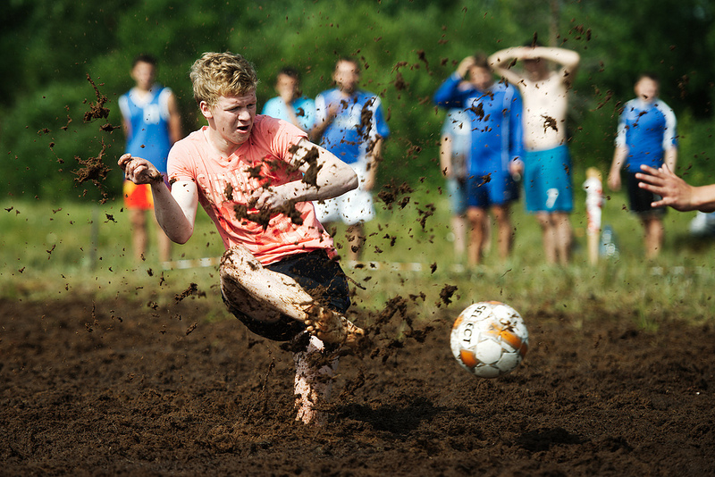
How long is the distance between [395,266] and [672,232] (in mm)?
8108

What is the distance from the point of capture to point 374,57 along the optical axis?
41594 millimetres

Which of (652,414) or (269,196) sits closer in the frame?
(269,196)

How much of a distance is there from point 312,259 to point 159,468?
1637 millimetres

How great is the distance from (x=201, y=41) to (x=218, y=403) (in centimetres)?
3996

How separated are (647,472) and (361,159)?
9747 millimetres

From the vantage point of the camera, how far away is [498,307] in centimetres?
828

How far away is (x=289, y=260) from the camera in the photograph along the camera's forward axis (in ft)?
25.2

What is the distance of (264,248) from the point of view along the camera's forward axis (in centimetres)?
770

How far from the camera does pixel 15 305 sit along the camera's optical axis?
49.8 ft

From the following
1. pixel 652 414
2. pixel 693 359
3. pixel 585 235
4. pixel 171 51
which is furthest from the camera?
pixel 171 51

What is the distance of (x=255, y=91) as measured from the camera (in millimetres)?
7273

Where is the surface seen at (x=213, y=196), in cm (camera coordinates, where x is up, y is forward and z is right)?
(22, 759, -78)

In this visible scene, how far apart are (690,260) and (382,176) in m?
5.34

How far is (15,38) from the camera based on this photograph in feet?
195

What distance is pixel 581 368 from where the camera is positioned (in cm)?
1039

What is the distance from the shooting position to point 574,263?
1634 cm

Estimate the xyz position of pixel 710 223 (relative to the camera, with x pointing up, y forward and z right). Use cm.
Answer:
(24, 2306, 581)

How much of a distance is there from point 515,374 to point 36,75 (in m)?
54.9

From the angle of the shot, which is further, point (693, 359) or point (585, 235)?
point (585, 235)

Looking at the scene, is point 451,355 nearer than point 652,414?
No

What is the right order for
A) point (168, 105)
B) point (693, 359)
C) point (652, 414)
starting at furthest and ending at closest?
point (168, 105), point (693, 359), point (652, 414)

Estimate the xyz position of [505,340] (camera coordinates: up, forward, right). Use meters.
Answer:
(-0.58, 7.92, 0.83)
